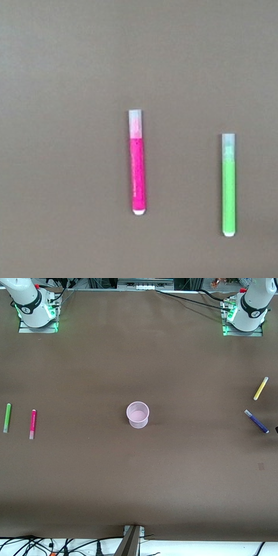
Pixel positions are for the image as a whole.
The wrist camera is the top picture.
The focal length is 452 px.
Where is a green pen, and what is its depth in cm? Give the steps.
Pixel: (228, 183)
Opposite edges: (228, 133), (228, 236)
Apparent size = 236 - 133 = 103 px
Actual size: about 13.3 cm
Distance = focal length * actual size / apparent size = 452 * 13.3 / 103 = 58.4 cm
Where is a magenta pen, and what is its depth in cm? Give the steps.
Pixel: (137, 162)
Opposite edges: (135, 109), (139, 214)
Apparent size = sqrt((139 - 135)^2 + (214 - 109)^2) = 105 px
Actual size: about 13.3 cm
Distance = focal length * actual size / apparent size = 452 * 13.3 / 105 = 57.3 cm
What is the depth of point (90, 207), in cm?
58.8
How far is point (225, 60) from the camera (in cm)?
55.6
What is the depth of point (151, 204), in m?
0.59
